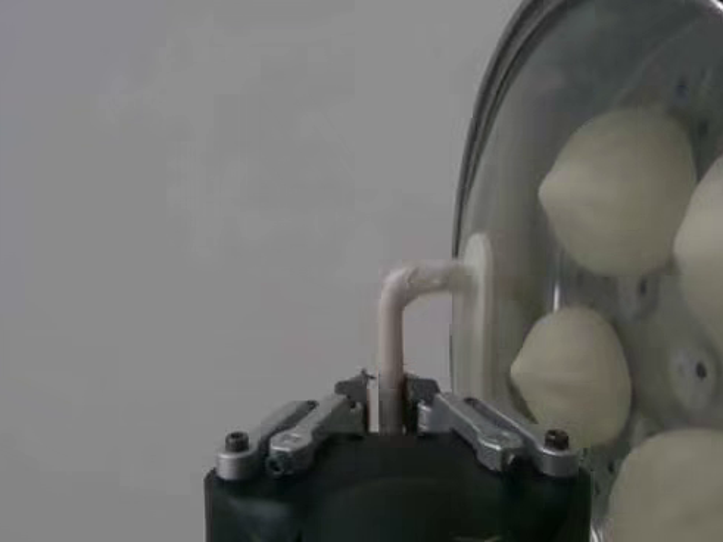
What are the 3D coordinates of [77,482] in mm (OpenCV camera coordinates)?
(-283, 210, 473)

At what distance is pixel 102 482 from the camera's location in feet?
1.556

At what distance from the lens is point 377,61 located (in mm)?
548

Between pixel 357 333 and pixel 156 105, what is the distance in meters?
0.330

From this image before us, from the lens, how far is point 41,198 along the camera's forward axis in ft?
1.660

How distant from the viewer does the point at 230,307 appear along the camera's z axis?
494 mm

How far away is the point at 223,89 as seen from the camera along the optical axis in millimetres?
534

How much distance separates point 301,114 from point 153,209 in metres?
0.188

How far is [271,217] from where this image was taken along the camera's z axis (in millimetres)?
509

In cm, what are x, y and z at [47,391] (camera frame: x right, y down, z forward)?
(-31.8, 12.1, 48.4)

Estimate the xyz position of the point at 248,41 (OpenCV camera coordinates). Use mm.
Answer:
(-128, -259, 546)

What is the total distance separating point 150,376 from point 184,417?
0.054m

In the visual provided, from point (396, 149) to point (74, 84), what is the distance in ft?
1.167

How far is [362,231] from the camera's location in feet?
1.685

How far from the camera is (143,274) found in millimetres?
497

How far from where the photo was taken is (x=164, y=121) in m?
0.523

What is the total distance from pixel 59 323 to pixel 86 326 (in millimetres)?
28

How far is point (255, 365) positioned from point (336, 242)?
0.497ft
